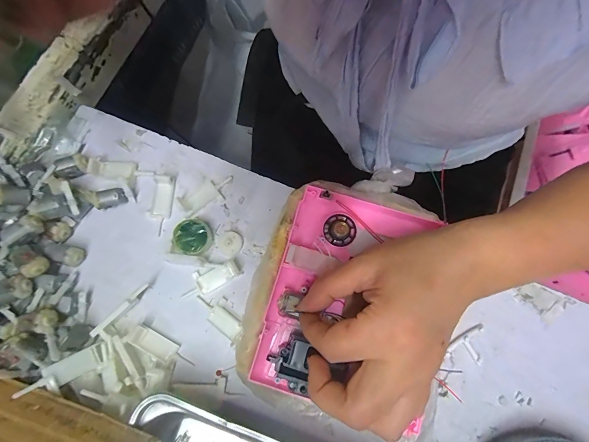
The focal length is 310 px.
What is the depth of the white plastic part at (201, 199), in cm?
31.0
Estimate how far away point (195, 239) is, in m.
0.286
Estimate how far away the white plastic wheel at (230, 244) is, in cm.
30.0
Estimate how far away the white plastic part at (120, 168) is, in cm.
31.0
